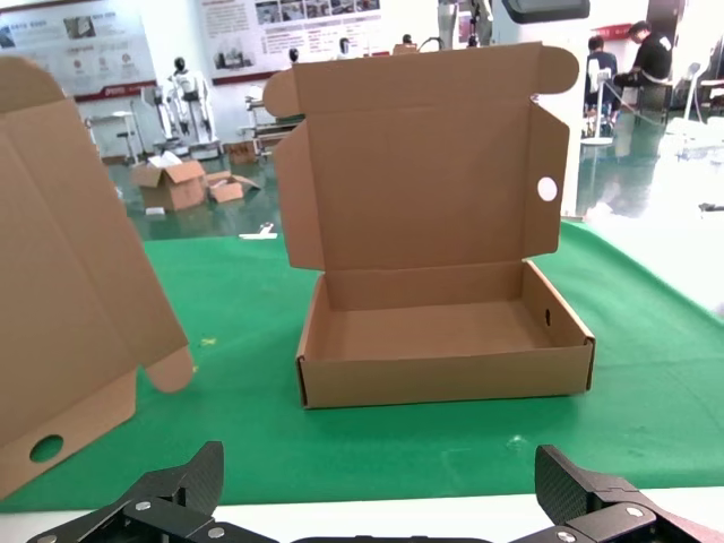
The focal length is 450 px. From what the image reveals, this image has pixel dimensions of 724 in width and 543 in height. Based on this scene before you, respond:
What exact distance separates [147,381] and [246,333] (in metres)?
0.113

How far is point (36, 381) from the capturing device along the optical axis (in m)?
0.357

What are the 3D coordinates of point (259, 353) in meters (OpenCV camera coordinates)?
(-0.109, 0.084, 0.463)

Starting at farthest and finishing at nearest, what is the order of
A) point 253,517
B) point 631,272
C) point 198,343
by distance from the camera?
point 631,272 > point 198,343 > point 253,517

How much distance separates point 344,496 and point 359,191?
30.0 centimetres

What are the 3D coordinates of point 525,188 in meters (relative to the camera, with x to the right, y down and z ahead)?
(0.175, -0.092, 0.479)

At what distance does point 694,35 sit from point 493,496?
19.498ft

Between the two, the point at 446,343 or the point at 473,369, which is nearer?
the point at 473,369

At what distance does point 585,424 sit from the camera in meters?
0.331

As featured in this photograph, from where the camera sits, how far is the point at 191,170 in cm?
380.2

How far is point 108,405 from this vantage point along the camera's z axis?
38.6 centimetres

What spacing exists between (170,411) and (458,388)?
0.816 feet

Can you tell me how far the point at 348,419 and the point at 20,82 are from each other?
0.346 meters

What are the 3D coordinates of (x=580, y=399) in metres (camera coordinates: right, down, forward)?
(0.176, 0.103, 0.359)

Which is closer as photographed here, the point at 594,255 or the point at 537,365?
the point at 537,365

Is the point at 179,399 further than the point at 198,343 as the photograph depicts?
No

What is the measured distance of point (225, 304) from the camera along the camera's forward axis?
579mm

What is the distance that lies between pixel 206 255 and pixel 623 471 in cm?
65.6

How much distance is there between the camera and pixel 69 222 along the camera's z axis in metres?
0.351

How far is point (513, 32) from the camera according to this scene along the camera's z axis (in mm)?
1586

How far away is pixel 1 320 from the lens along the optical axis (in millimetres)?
334

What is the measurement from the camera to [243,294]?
23.66 inches

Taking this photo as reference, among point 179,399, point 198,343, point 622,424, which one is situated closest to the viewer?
point 622,424
